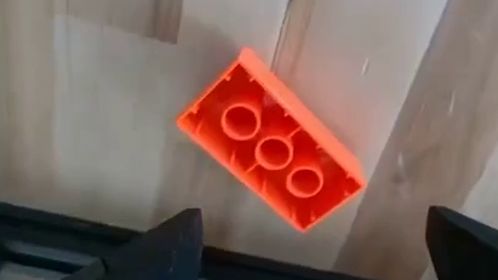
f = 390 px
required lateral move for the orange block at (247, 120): left
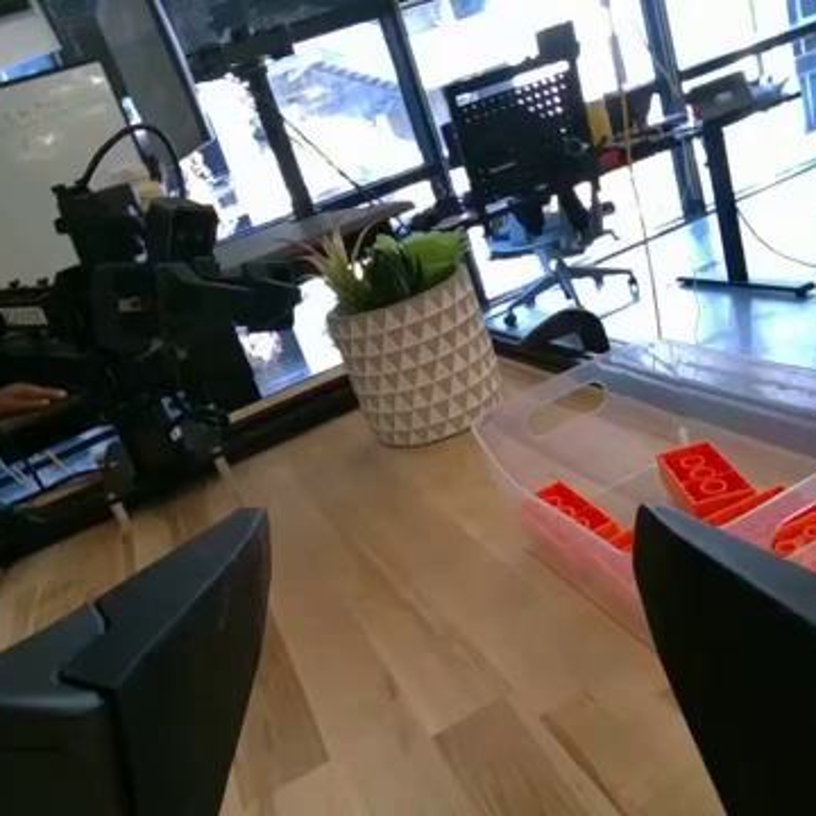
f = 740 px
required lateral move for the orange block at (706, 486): right
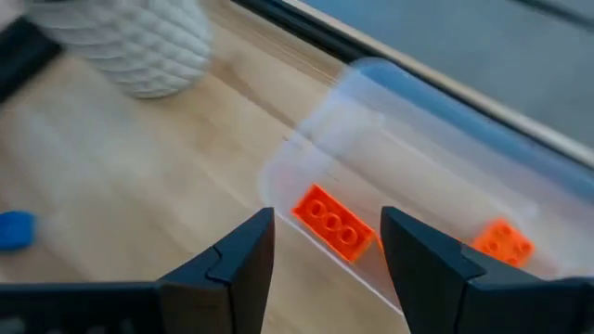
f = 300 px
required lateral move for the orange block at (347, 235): right
